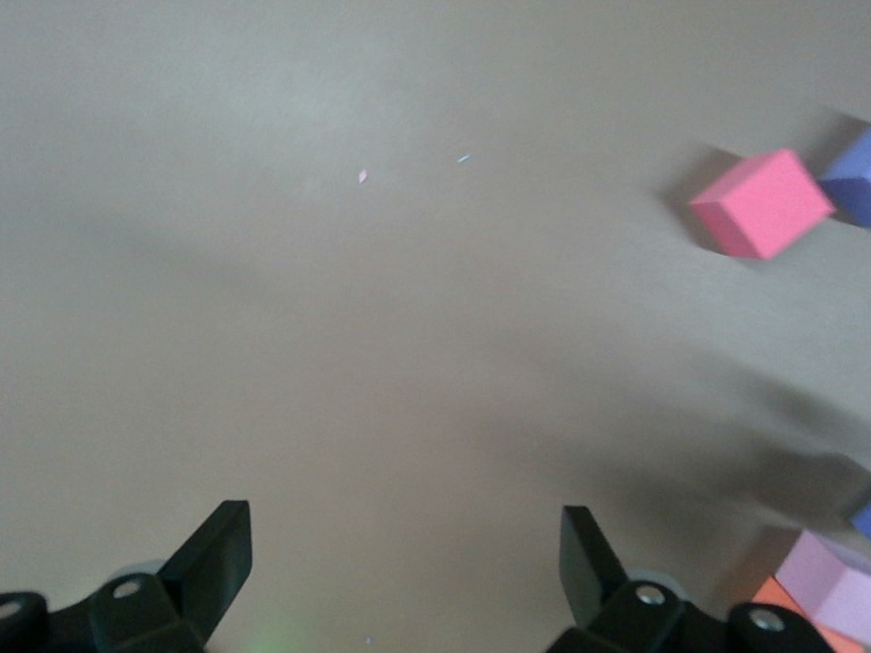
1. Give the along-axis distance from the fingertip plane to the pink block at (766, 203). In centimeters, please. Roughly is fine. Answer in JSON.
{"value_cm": 25}
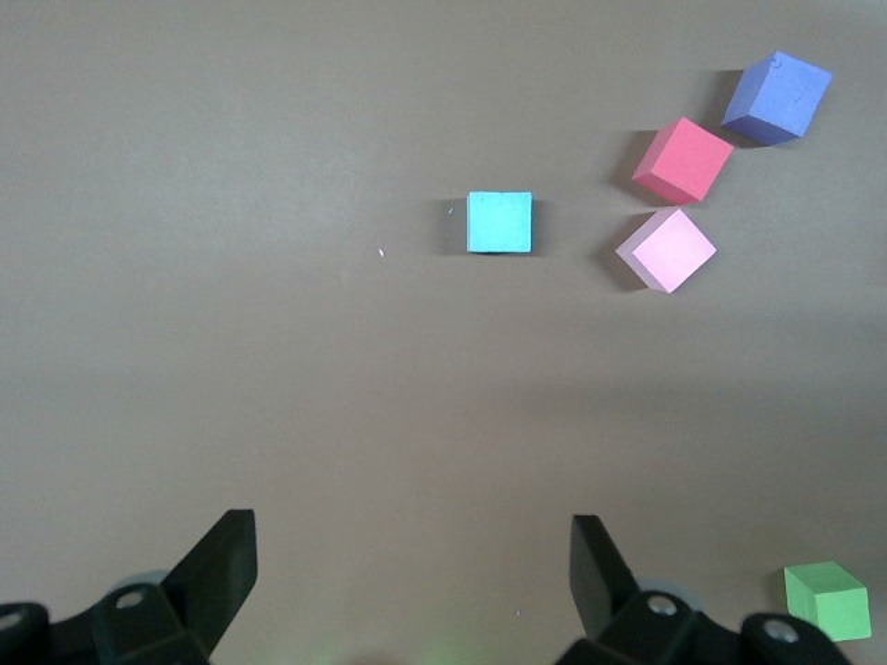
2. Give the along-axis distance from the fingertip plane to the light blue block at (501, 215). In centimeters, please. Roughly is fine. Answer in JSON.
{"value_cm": 39}
